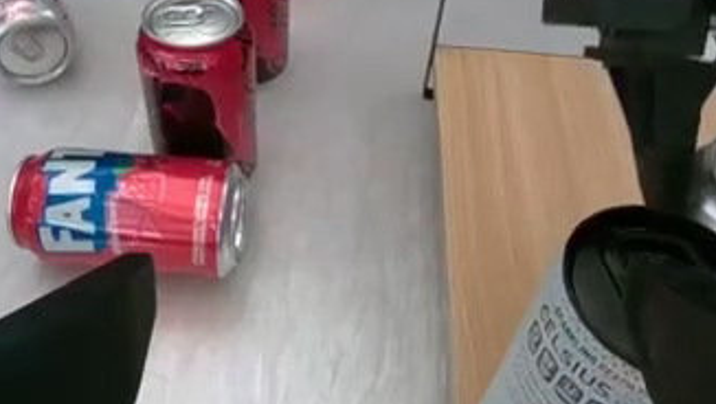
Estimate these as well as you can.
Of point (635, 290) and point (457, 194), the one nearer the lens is point (635, 290).
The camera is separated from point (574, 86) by 19.0 inches.
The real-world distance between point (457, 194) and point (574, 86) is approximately 5.2 inches.
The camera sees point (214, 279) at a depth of 16.3 inches.
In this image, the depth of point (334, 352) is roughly 15.5 inches.
